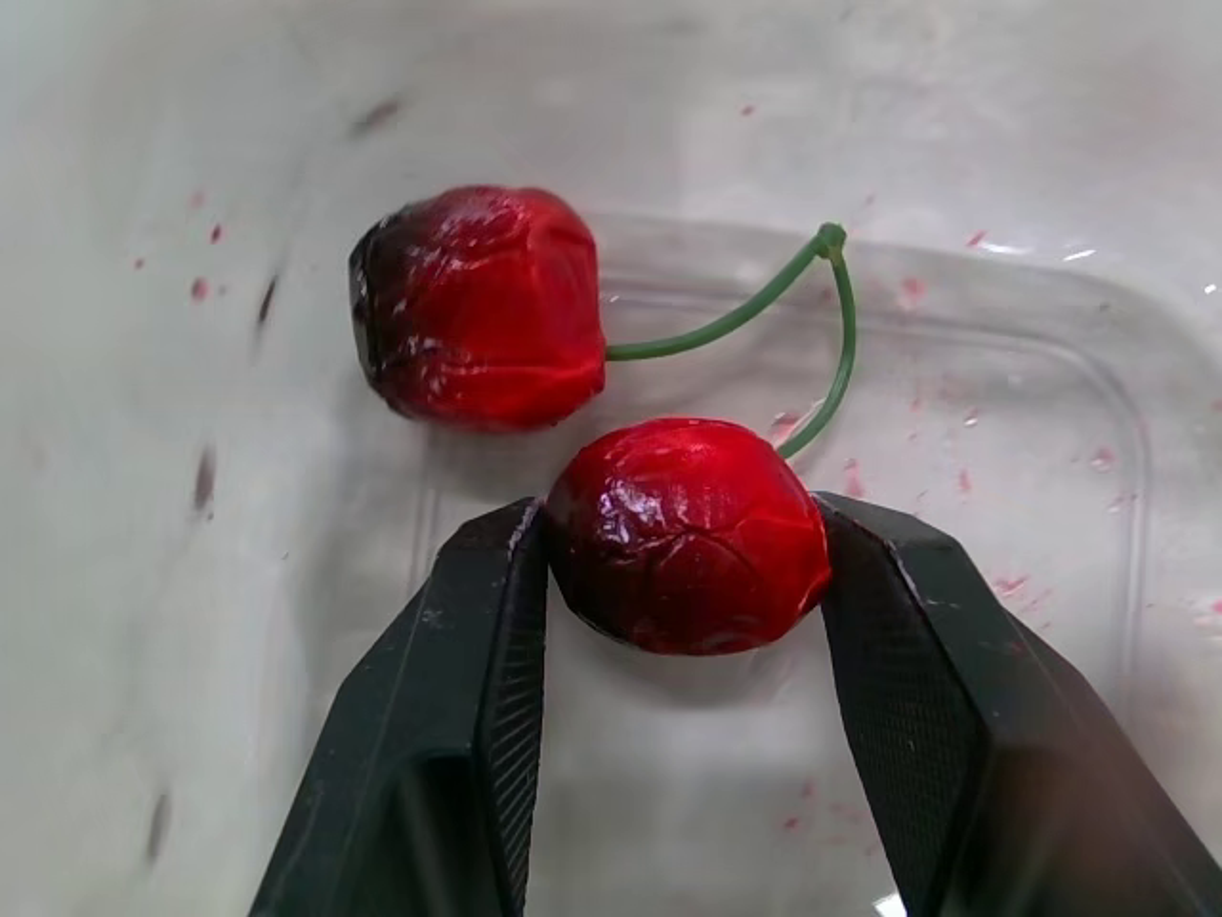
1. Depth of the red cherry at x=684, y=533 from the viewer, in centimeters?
8.0 cm or so.
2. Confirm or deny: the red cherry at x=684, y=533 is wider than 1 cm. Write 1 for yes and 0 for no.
1
